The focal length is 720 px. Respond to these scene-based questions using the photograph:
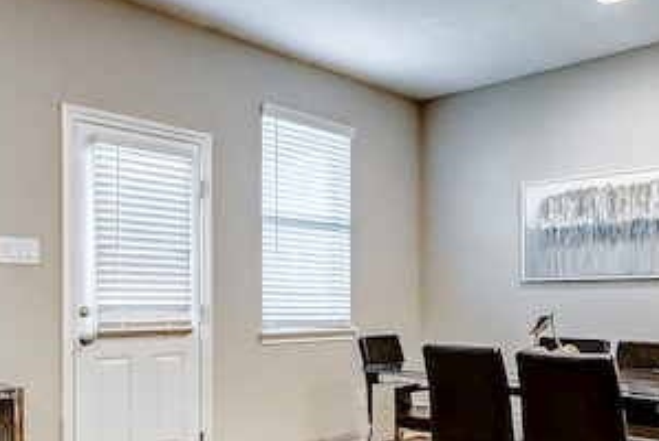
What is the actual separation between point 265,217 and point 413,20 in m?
1.44

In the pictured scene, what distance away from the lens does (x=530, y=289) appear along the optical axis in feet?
17.3

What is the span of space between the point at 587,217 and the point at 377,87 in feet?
5.83

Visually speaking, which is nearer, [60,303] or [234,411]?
[60,303]

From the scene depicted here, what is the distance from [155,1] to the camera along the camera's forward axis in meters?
3.97

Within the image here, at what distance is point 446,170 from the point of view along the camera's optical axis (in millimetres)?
5845

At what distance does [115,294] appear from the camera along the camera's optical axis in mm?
3695

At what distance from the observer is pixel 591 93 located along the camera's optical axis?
16.9 feet

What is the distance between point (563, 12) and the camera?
14.3 feet

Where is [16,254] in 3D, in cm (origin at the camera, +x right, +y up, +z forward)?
(-150, -16, 333)

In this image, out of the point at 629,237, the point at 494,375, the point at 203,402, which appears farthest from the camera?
the point at 629,237

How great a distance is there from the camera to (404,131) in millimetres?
5896

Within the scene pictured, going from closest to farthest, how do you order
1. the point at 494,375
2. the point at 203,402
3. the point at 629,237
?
the point at 494,375, the point at 203,402, the point at 629,237

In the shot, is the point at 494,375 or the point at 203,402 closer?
the point at 494,375

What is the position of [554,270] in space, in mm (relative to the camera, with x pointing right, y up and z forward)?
(1536, -363, 5151)

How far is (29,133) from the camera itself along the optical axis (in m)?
3.45

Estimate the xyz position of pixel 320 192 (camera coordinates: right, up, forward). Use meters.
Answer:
(-0.08, 0.18, 5.09)

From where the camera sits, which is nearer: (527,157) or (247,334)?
(247,334)

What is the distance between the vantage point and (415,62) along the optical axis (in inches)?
202

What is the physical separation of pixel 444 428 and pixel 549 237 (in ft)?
7.08

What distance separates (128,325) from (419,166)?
3034 mm

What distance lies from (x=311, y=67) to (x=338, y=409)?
7.83ft

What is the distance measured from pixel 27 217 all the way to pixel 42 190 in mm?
156
